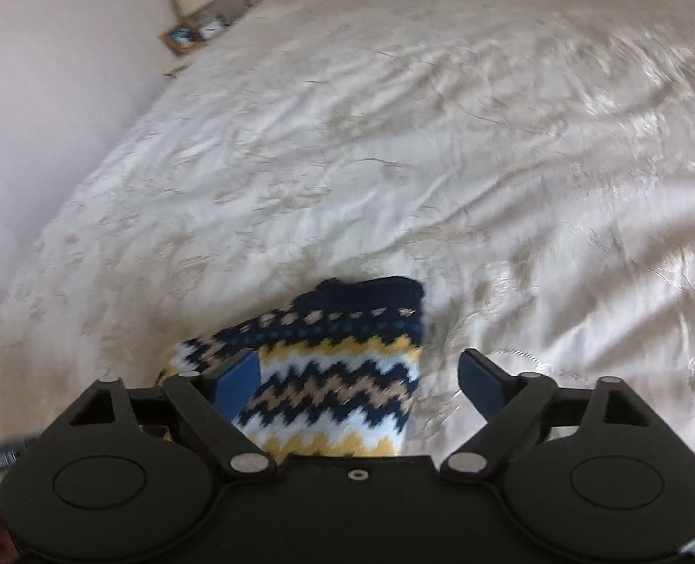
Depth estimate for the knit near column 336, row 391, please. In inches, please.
The depth is 8.9in.
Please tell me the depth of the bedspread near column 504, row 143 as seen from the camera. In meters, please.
0.334m.
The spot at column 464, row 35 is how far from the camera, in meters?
0.524m, roughly.
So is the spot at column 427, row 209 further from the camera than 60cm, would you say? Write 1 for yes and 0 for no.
0
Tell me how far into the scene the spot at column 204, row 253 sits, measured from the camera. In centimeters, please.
The camera is 41.7cm from the spot at column 204, row 253.
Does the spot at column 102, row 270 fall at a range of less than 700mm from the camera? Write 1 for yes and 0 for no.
1
